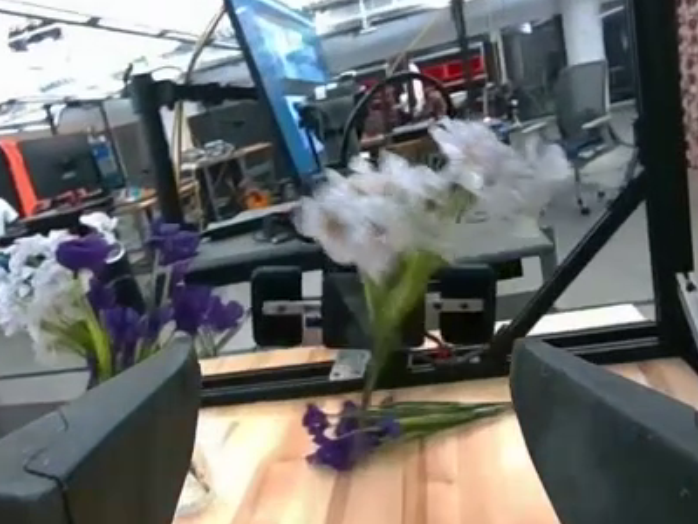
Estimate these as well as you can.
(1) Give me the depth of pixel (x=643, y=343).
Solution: 29.1 in
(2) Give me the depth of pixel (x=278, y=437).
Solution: 28.4 in
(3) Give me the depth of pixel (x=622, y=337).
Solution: 30.1 in
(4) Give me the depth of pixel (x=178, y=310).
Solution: 15.7 in
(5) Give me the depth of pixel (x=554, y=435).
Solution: 3.7 in
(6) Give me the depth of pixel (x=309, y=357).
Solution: 36.0 in
